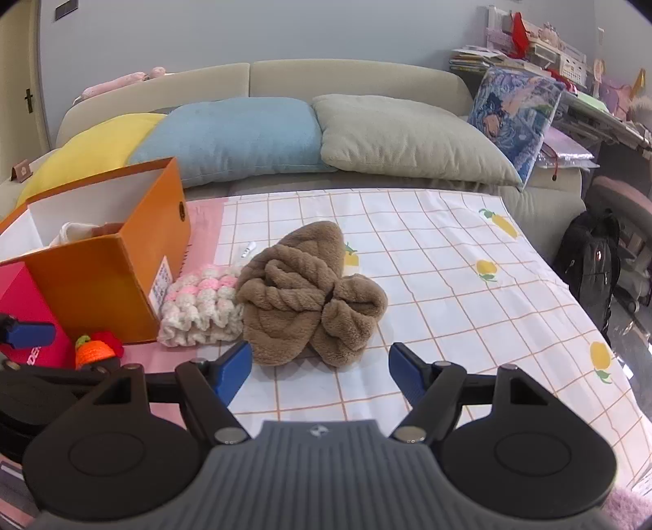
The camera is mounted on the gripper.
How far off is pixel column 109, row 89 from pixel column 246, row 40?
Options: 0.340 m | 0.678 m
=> 0.678 m
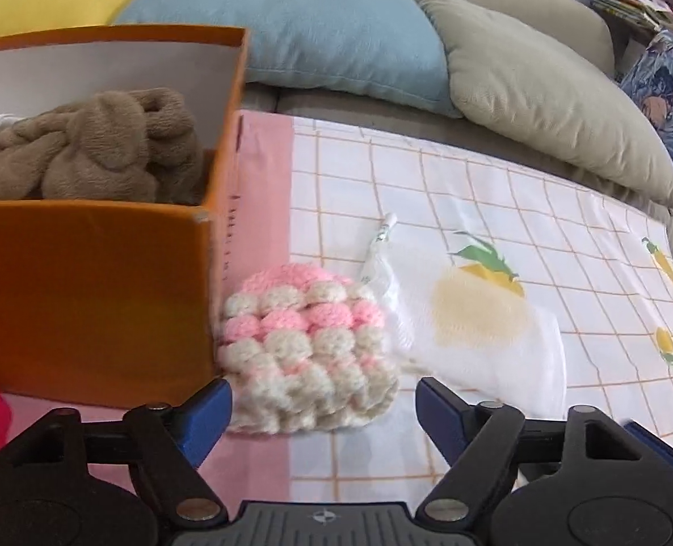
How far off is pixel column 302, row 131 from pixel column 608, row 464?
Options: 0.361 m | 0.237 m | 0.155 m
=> 0.361 m
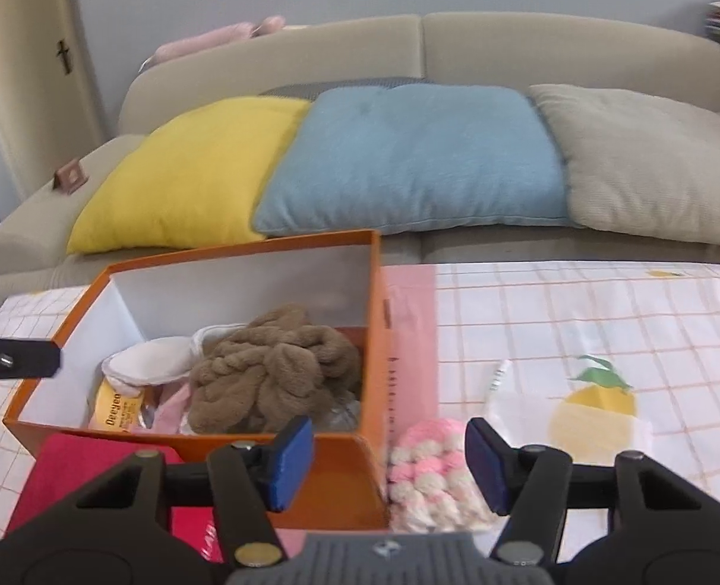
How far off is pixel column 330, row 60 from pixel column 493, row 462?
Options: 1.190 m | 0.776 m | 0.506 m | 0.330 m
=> 1.190 m
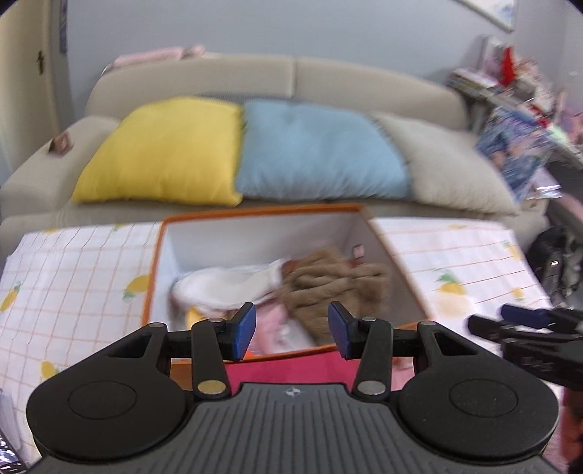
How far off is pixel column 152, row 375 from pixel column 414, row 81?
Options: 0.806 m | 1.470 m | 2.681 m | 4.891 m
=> 1.470 m
